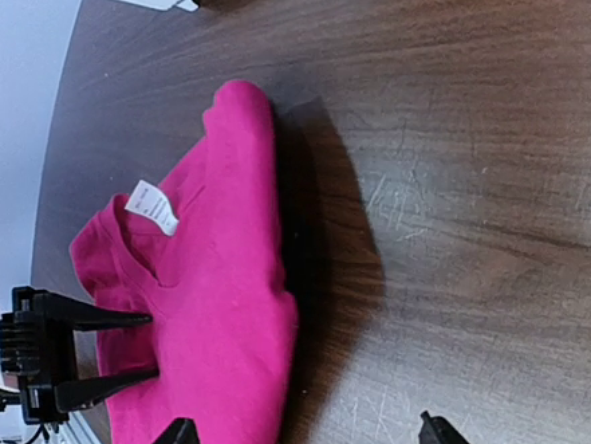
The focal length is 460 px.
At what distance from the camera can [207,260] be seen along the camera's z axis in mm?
246

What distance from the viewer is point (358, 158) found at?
0.704 ft

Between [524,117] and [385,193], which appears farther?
[385,193]

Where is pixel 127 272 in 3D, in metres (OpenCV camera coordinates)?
(-0.128, 0.040, 0.331)

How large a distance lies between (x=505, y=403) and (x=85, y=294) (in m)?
0.454

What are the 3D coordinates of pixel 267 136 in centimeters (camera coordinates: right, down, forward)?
(-1.4, -4.2, 22.2)

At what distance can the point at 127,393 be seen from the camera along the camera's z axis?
318 mm

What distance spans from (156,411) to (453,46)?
0.291 metres

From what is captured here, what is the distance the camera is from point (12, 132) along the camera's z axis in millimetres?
692

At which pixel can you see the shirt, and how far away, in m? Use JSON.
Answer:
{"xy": [208, 325], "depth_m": 0.239}

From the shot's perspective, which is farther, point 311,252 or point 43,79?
point 43,79

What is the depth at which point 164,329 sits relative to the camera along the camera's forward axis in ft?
0.964

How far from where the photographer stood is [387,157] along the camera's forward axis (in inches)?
7.95

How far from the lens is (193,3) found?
34.5 centimetres

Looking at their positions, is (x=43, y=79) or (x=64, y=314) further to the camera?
(x=43, y=79)

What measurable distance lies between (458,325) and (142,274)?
228mm

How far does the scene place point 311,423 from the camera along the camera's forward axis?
22.0cm
